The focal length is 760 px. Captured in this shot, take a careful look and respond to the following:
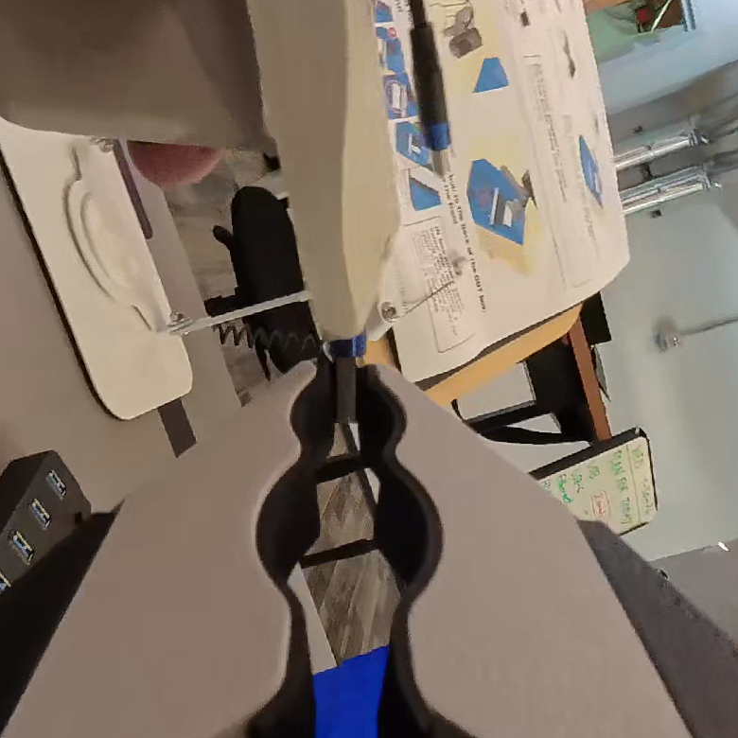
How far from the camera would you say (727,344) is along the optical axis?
466.4 cm

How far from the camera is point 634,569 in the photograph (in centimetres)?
8.6

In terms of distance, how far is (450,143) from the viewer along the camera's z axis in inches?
20.80

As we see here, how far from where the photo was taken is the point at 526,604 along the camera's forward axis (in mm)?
81

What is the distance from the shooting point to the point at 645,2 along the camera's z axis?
14.625 ft

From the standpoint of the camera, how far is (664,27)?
4063 millimetres

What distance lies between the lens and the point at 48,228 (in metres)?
0.45

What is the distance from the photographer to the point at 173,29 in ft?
0.36

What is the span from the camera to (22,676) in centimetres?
7.0
